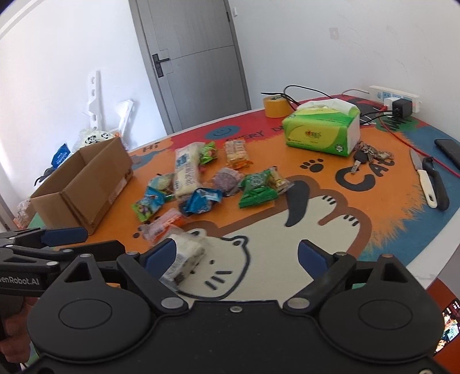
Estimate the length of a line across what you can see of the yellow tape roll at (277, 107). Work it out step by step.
Actual size ~ 7.1 cm
Opposite edges: (264, 109), (289, 104)
Apparent size = sqrt((289 - 264)**2 + (109 - 104)**2) = 25 px
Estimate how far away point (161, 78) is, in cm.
169.8
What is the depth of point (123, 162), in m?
0.417
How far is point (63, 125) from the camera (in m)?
1.564
